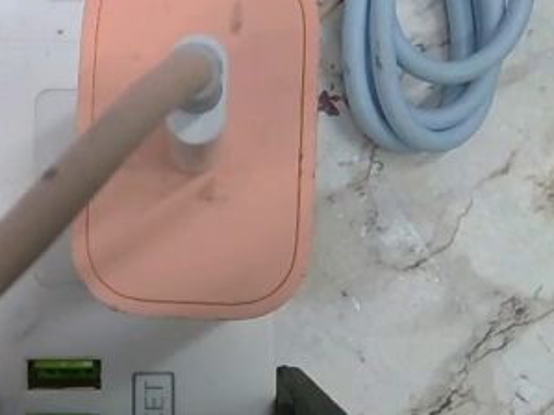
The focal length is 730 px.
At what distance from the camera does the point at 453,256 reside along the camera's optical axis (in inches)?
10.08

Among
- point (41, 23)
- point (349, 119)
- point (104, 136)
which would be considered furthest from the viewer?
point (349, 119)

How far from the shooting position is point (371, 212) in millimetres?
250

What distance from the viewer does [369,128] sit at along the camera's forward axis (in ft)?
0.787

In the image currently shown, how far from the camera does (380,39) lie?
0.229 meters

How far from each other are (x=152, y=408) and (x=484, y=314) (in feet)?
0.550

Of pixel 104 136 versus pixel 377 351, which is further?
pixel 377 351

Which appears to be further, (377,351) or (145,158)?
(377,351)

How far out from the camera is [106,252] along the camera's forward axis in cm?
8.0

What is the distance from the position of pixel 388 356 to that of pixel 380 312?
16 millimetres

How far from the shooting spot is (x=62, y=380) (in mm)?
117

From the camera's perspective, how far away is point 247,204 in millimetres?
83

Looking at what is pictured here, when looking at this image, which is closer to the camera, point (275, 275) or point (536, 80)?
point (275, 275)

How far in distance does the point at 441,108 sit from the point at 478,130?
0.024 meters

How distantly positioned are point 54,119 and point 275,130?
2.12 inches

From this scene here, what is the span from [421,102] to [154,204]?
0.186 metres

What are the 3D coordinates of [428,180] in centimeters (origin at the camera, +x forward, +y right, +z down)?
(25.4, 5.0, -0.8)

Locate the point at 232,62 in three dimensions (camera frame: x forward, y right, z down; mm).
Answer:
(84, -5, -16)

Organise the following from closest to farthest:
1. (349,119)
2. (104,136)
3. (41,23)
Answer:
1. (104,136)
2. (41,23)
3. (349,119)

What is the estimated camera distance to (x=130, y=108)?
7.6 cm

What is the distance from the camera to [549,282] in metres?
0.263

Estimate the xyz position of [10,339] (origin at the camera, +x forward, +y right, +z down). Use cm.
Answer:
(11.7, -4.5, 2.2)
